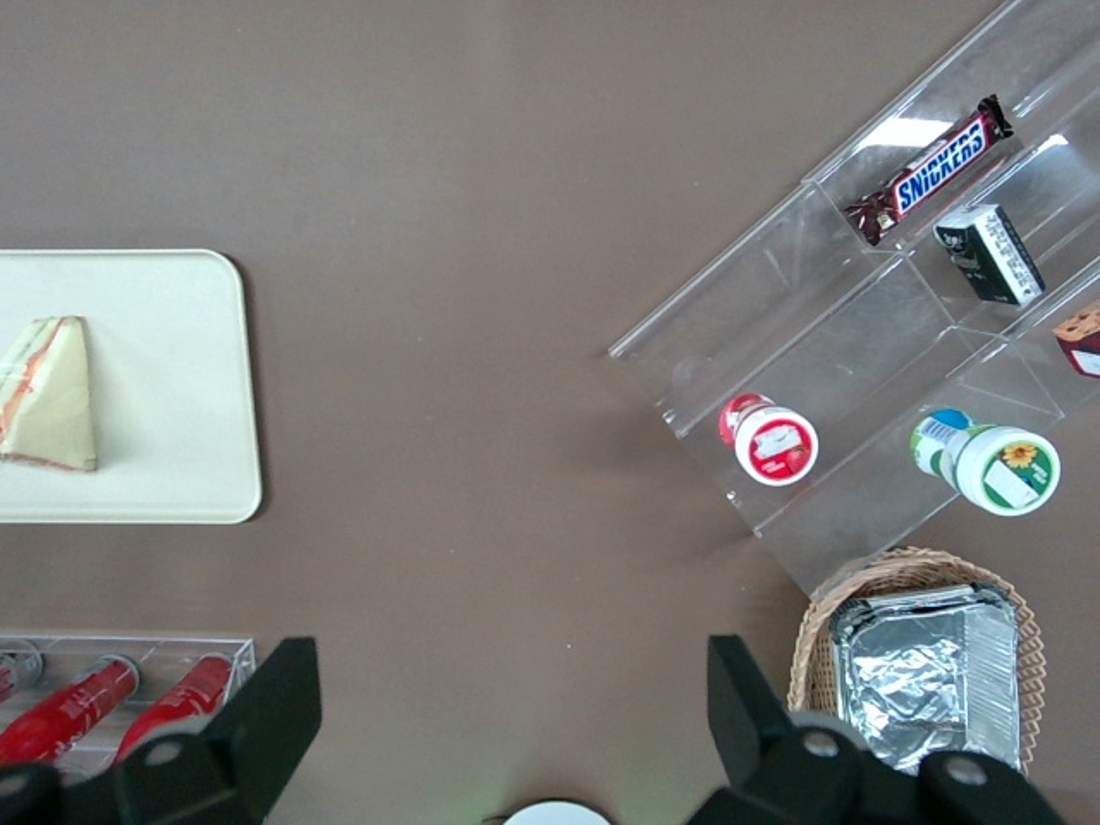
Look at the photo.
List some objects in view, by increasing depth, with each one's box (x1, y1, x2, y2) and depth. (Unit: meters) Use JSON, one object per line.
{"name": "white plastic container", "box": [718, 394, 820, 486], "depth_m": 0.426}
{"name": "wicker basket", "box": [787, 547, 1045, 772], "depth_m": 0.623}
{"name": "white tray", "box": [0, 249, 261, 522], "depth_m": 0.636}

